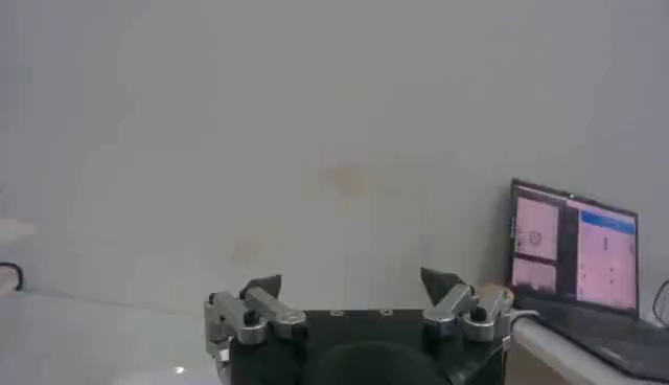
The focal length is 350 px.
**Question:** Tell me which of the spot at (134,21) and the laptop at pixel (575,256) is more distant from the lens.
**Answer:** the laptop at pixel (575,256)

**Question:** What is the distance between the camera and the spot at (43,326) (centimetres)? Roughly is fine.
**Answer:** 50 centimetres

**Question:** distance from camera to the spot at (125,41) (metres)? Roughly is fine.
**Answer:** 0.57 metres

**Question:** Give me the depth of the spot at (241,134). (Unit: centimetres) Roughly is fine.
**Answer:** 61 centimetres

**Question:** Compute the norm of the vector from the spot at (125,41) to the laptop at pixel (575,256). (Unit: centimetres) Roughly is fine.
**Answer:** 91 centimetres

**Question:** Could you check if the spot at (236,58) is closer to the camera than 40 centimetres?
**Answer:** no

